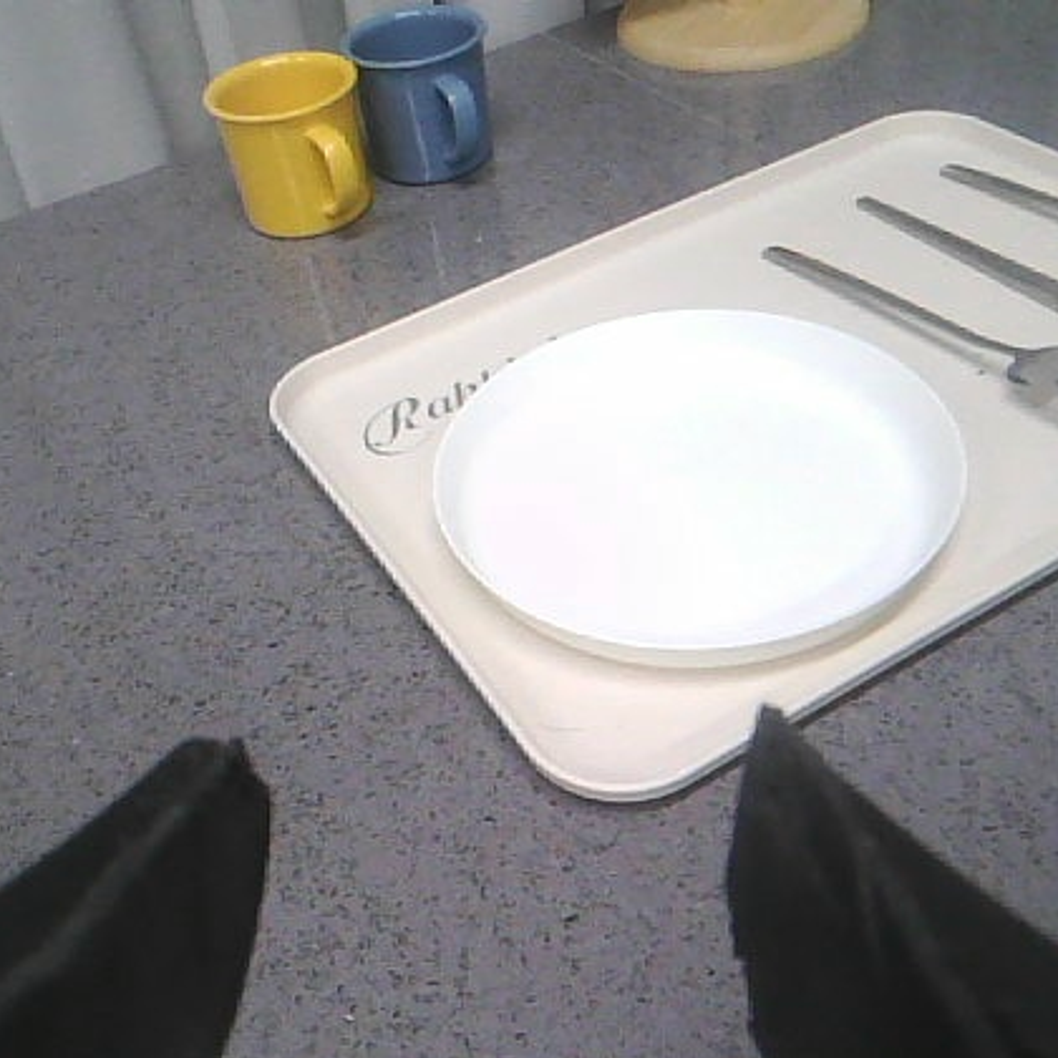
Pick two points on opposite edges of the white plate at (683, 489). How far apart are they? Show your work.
Physical size ≈ 18.1 cm
Edges: (434, 488), (963, 488)
Apparent size = 963 − 434 = 529 px
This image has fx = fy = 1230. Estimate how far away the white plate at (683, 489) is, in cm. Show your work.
Depth = focal length × physical size ÷ apparent size = 1230 × 18.1 ÷ 529 = 42.1 cm
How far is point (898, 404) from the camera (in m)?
0.45
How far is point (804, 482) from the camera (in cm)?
43.9
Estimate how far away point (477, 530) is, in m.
0.44
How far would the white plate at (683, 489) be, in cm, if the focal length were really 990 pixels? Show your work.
Depth = focal length × physical size ÷ apparent size = 990 × 18.1 ÷ 529 = 33.9 cm
